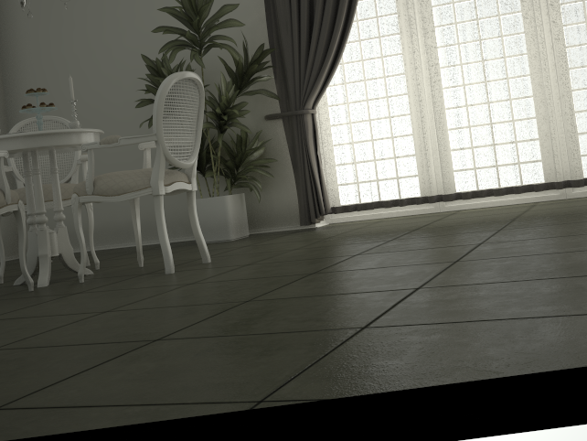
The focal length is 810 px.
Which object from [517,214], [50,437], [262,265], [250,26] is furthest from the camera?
[250,26]

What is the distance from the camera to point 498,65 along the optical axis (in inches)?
235

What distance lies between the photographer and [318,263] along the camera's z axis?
3802 millimetres

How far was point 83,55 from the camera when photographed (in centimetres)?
742

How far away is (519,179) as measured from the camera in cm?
592

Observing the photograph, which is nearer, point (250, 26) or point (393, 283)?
point (393, 283)

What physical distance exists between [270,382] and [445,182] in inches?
184

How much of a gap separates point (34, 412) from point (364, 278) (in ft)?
5.18

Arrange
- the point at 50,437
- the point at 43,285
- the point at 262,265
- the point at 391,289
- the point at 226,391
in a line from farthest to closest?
the point at 43,285 → the point at 262,265 → the point at 391,289 → the point at 50,437 → the point at 226,391

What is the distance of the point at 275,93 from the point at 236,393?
208 inches

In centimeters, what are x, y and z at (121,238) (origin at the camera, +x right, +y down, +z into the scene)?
(-154, 15, 742)

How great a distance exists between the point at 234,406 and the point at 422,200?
4906 mm

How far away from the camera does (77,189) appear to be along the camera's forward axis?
14.4 feet

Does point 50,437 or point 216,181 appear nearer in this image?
point 50,437

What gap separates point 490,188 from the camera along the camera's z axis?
240 inches

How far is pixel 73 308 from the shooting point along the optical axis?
334cm

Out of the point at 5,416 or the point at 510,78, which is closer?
the point at 5,416

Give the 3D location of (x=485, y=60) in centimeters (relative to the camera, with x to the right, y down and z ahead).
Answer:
(145, -119, 592)

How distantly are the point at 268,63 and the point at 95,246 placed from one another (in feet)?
7.73

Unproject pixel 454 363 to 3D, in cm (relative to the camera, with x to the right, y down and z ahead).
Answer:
(32, 28, 160)

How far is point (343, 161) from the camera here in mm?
6462

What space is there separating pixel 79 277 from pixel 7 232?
144 inches

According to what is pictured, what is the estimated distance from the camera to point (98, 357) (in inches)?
86.7
